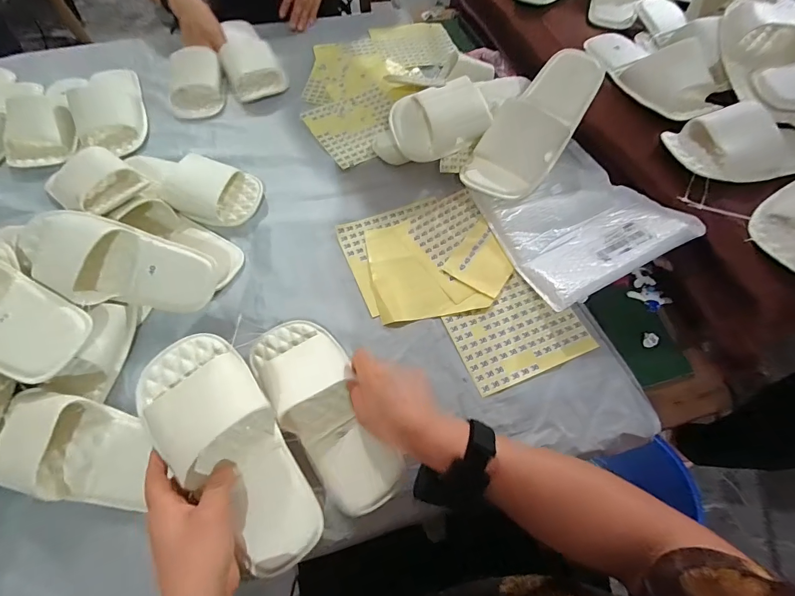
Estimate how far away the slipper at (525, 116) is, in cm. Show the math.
Opposite edges: (578, 49), (491, 196)
Physical span parallel to the image plane ≈ 26.0 cm
Span in pixels = √((578 − 491)² + (196 − 49)²) = 171 px
Focal length ≈ 370 px
Depth = focal length × physical span / span in pixels = 370 × 26.0 / 171 = 56.3 cm
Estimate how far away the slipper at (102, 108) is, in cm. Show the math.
Opposite edges: (119, 69), (119, 157)
Physical span parallel to the image plane ≈ 14.9 cm
Span in pixels = 157 − 69 = 88 px
Depth = focal length × physical span / span in pixels = 370 × 14.9 / 88 = 62.6 cm
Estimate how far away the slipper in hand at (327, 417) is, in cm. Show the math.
Opposite edges: (276, 325), (378, 508)
Physical span parallel to the image plane ≈ 23.1 cm
Span in pixels = √((378 − 276)² + (508 − 325)²) = 210 px
Depth = focal length × physical span / span in pixels = 370 × 23.1 / 210 = 40.7 cm
